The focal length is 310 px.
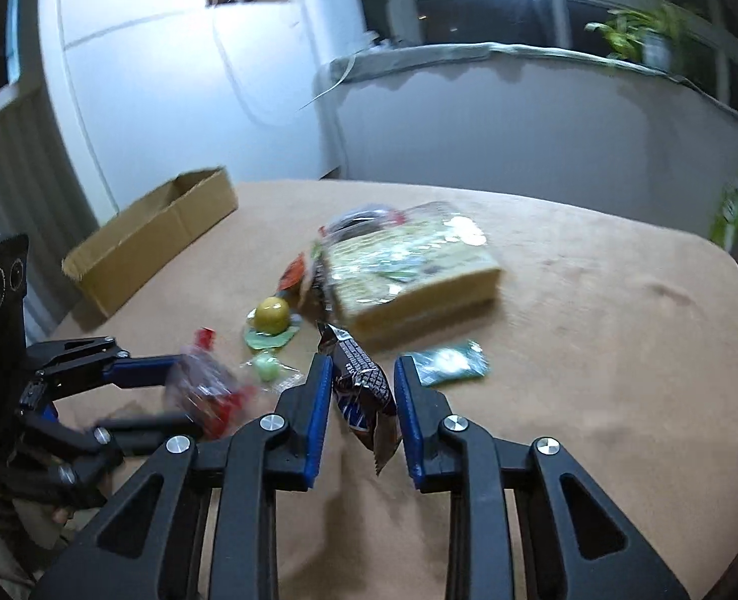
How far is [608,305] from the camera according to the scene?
17.6 centimetres

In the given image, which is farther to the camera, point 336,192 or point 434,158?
point 434,158

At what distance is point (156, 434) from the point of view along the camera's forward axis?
0.339 ft

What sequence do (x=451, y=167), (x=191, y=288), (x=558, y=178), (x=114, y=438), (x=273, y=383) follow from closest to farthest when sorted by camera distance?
1. (x=114, y=438)
2. (x=273, y=383)
3. (x=191, y=288)
4. (x=558, y=178)
5. (x=451, y=167)

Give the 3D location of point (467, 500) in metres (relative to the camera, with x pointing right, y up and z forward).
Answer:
(0.021, -0.043, 0.054)

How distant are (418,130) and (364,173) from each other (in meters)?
0.221

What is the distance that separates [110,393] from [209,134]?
51.1 centimetres

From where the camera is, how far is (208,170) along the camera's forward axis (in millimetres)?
394

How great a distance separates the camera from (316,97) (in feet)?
2.297

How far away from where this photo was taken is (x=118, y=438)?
9.2 centimetres

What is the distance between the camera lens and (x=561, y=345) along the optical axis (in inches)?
6.46

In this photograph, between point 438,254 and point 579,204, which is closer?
point 438,254

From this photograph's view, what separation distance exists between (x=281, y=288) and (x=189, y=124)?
0.466m

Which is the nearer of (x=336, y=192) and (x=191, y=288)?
(x=191, y=288)

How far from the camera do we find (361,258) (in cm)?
20.4

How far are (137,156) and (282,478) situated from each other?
54.8 centimetres

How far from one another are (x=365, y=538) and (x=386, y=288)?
5.43 inches

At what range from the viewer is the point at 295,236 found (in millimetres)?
311

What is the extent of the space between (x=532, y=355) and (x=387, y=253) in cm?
11.3

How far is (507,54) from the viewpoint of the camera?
0.455 metres

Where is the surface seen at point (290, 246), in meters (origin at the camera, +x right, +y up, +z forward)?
(-0.078, 0.053, 0.299)

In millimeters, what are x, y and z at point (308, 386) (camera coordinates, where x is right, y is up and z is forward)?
(-20, -29, 98)

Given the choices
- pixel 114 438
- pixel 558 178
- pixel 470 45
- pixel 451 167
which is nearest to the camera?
pixel 114 438
